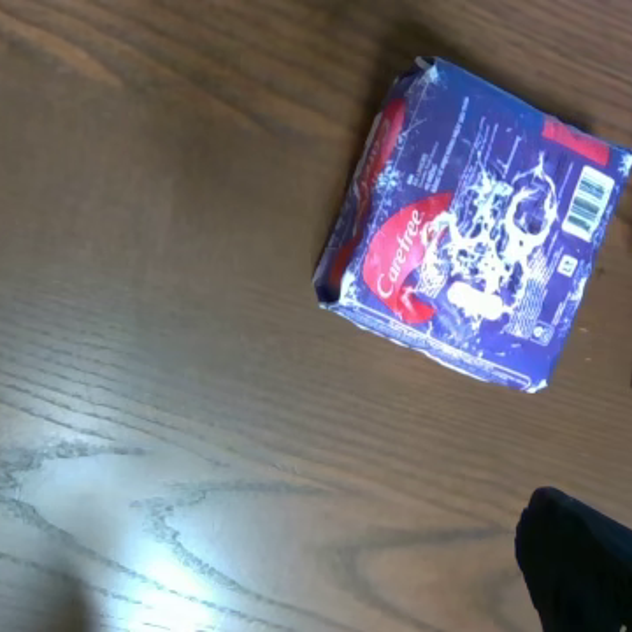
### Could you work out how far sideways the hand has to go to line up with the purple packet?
4 in to the right

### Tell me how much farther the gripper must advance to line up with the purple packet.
7 in

